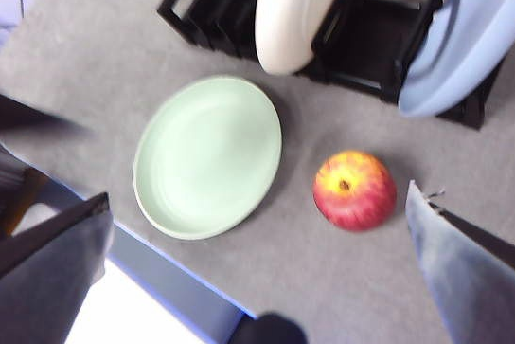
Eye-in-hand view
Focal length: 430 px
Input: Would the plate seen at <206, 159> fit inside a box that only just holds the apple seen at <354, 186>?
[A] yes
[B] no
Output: [B] no
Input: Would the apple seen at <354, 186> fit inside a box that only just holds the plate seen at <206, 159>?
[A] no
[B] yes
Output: [B] yes
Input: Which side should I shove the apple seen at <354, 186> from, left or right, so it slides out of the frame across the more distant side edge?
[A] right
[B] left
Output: [A] right
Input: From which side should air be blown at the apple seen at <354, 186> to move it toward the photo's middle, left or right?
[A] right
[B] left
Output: [A] right
